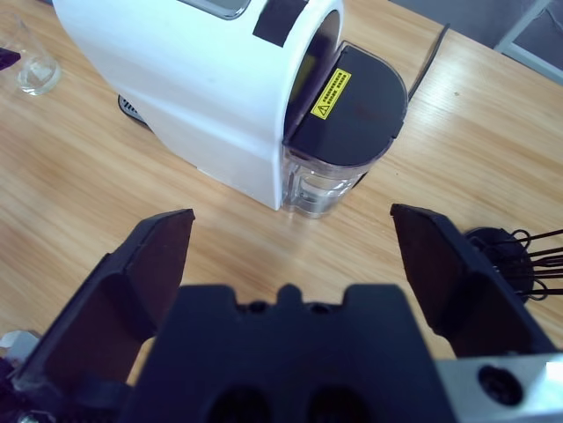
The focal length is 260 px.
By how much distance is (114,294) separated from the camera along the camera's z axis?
7.1cm

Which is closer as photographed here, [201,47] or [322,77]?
[201,47]

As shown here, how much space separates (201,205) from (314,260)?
0.165 meters

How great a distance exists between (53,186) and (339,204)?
15.08 inches

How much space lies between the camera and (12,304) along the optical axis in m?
0.306

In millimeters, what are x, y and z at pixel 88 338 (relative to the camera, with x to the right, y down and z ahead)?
(-48, 28, 62)

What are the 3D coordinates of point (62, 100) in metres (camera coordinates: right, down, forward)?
(-0.331, -0.180, 0.374)

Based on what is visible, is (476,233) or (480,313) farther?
(476,233)

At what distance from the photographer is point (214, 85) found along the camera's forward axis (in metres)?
0.170

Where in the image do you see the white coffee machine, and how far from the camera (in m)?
(203, 79), 0.170 m

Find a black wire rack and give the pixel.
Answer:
(520,250)

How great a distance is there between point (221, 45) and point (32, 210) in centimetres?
35.9

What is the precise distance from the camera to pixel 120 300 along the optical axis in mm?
74

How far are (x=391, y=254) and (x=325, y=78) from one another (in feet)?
0.758

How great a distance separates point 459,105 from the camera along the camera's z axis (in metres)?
0.395

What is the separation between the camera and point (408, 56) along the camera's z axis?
1.355 ft

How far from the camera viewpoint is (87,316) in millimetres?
62

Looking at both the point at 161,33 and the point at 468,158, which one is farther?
the point at 468,158

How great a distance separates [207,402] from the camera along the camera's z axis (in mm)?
40
